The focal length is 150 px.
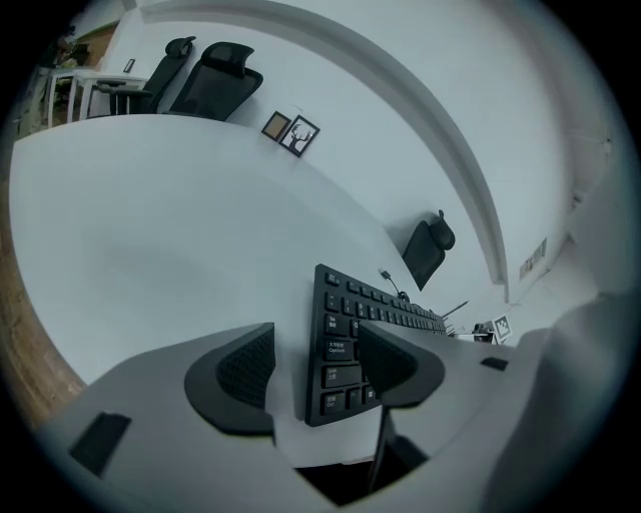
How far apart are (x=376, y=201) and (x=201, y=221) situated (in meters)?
0.933

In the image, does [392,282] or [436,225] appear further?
[436,225]

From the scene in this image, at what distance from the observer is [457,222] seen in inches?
34.46

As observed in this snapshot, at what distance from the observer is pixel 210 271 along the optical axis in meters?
0.098

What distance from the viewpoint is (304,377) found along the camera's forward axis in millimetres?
89

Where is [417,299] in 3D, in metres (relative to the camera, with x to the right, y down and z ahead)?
(0.310, 0.142, 0.425)

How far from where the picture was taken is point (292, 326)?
0.371ft

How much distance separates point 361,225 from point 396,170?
54.9cm

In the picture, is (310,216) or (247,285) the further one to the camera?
(310,216)

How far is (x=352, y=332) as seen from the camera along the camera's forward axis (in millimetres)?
109

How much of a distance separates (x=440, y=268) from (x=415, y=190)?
72.8 cm

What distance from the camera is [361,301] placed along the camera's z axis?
0.126 meters

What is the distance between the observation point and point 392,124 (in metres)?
0.633

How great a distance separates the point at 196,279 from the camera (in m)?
0.087

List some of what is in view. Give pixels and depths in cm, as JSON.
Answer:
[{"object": "keyboard", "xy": [341, 332], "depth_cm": 10.5}]

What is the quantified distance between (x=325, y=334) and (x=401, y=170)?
3.235 feet

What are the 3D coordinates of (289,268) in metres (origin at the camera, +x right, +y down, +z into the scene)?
(-0.032, 0.014, 0.158)

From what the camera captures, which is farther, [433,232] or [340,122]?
[433,232]
